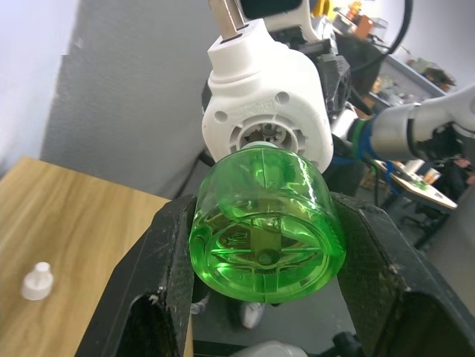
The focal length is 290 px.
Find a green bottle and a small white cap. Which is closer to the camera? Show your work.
Green bottle: pixel (268, 241), depth ≈ 8.0 cm
Small white cap: pixel (37, 286), depth ≈ 29.2 cm
Compare the depths: 8.0 < 29.2
Closer to the camera: green bottle
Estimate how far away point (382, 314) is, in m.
0.062
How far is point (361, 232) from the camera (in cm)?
7.3
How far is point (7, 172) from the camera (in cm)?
42.1
